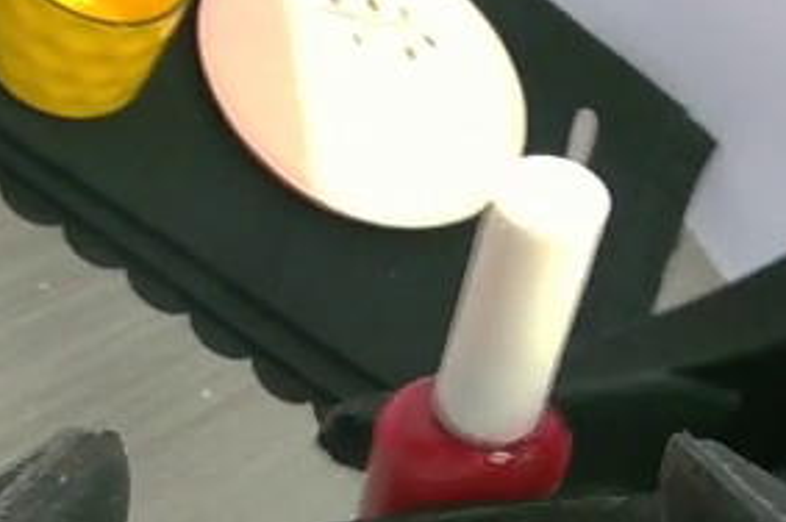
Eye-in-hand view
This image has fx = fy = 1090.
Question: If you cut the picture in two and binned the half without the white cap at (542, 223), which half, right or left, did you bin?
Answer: left

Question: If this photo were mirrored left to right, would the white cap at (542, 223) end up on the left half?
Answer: yes

